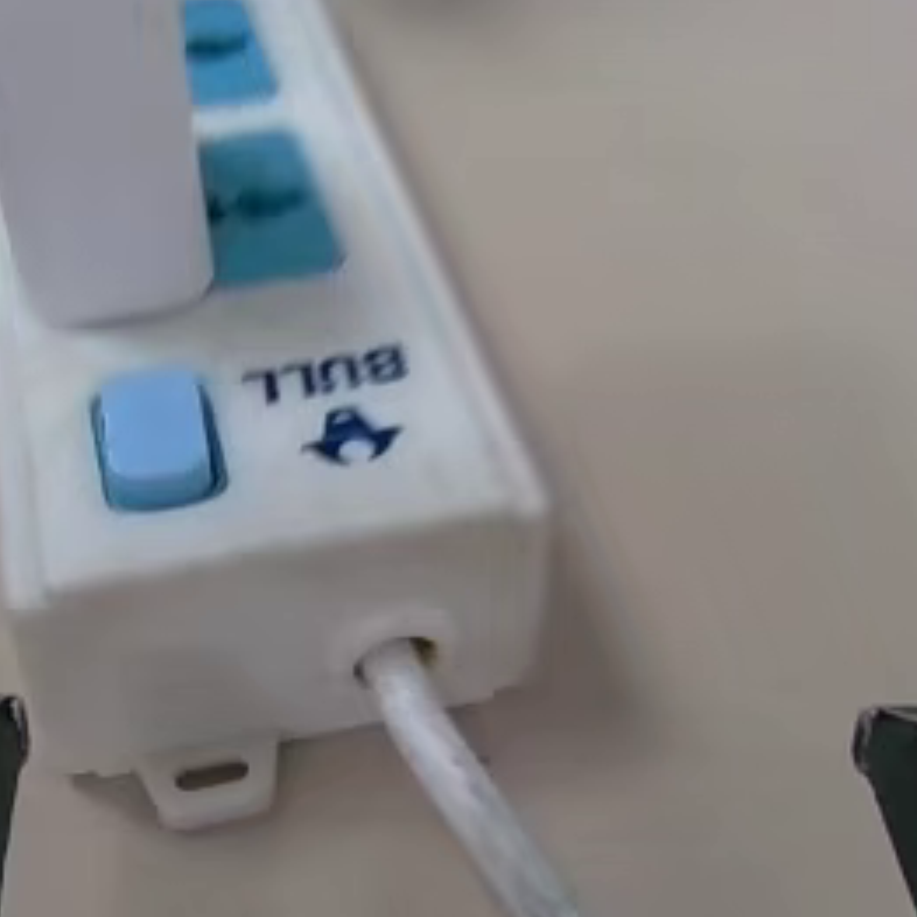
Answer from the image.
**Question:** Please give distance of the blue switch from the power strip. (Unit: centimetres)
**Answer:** 1 cm.

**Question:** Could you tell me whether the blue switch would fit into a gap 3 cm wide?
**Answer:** Yes.

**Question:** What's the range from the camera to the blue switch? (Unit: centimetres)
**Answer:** 14 cm.

